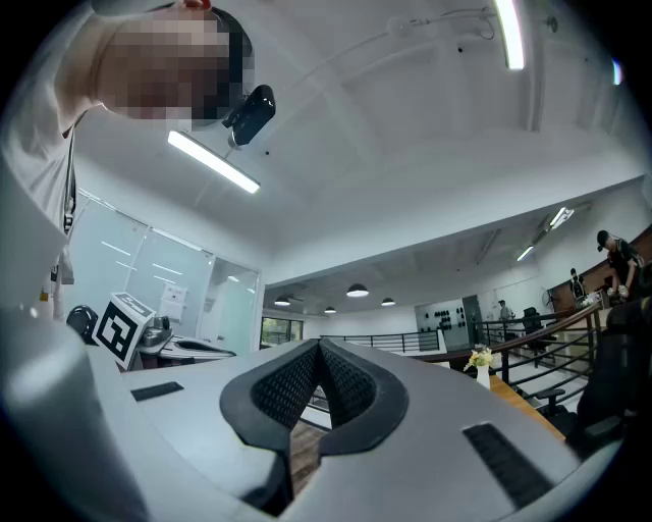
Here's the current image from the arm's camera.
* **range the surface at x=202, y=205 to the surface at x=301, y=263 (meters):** 2.15
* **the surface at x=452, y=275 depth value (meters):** 5.52
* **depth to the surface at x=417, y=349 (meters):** 5.77
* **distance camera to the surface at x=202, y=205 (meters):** 2.30
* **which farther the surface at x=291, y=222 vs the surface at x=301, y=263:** surface at x=291, y=222
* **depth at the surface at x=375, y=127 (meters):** 1.82
